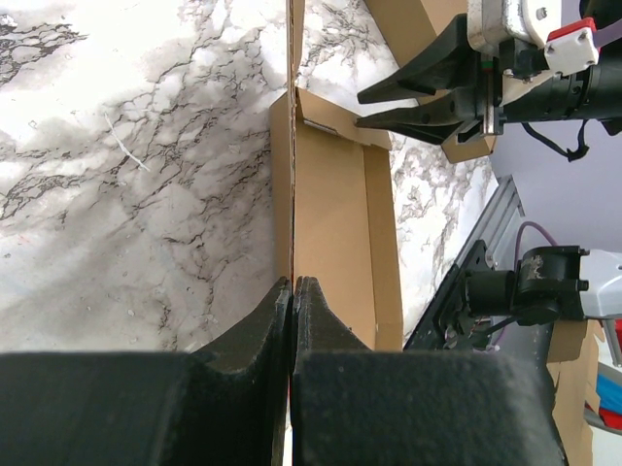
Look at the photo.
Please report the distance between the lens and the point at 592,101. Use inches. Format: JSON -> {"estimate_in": 10.3}
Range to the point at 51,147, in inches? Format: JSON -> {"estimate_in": 8.4}
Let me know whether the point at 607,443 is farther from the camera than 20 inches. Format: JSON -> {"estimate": true}
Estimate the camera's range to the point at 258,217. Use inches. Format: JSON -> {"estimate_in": 12.1}
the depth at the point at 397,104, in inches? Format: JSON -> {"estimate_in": 18.7}
